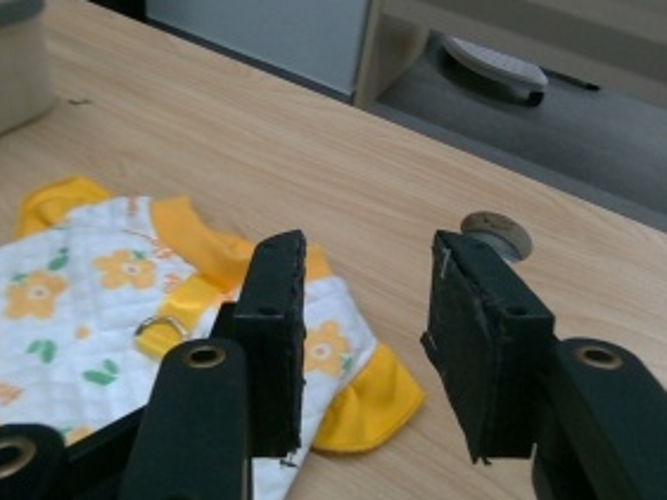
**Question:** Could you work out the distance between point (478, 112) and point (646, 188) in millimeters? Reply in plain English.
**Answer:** The 3D distance between point (478, 112) and point (646, 188) comes to 525 millimeters.

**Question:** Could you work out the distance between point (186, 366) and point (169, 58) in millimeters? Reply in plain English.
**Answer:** The 3D distance between point (186, 366) and point (169, 58) comes to 458 millimeters.

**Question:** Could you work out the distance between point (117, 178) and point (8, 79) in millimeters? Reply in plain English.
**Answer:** The 3D distance between point (117, 178) and point (8, 79) comes to 95 millimeters.

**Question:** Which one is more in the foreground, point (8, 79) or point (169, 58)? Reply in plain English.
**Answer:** Checking point (8, 79) against point (169, 58), the one with less depth is point (8, 79).

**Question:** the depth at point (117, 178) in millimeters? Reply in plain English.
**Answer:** The distance from the camera to point (117, 178) comes out to 338 millimeters.

